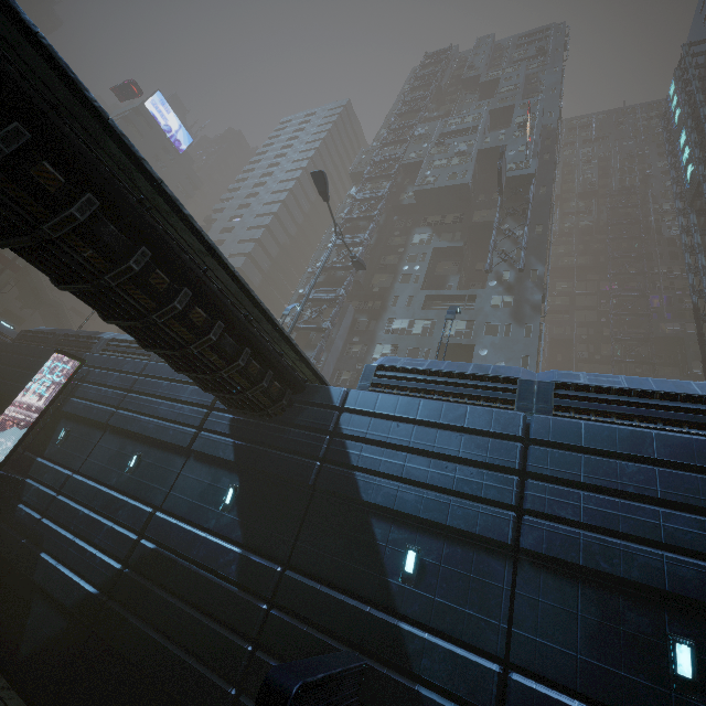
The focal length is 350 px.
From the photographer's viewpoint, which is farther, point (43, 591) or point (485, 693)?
point (43, 591)

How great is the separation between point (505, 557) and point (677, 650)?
127 inches

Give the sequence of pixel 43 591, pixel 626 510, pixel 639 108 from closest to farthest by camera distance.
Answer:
pixel 626 510 < pixel 43 591 < pixel 639 108

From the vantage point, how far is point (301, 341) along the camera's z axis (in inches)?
1497

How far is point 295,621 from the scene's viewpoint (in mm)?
9406

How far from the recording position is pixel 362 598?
31.1 feet

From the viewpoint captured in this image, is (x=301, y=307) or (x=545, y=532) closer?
(x=545, y=532)

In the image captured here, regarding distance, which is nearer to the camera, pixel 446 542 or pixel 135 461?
pixel 446 542

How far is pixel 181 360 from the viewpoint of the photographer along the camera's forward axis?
10820 mm

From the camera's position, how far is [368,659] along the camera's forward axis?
27.7ft

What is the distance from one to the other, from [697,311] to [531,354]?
2119 centimetres

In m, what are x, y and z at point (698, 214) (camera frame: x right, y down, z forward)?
(35.91, -14.38, 36.66)

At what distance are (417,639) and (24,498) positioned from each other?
714 inches

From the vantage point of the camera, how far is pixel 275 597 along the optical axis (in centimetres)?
991

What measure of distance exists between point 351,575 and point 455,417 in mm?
5360

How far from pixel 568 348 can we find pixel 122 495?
58.6m

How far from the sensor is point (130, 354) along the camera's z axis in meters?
20.4

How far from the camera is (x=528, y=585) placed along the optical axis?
27.1 ft

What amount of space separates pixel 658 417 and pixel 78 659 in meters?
18.6

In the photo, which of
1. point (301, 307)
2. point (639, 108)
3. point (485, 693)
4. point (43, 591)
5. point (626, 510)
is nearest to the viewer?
point (485, 693)

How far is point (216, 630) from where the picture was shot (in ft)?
32.6

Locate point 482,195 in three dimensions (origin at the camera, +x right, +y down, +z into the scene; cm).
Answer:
(1437, -1742, 3912)

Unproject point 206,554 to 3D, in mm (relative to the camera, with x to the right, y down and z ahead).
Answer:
(-4694, 6465, 11336)
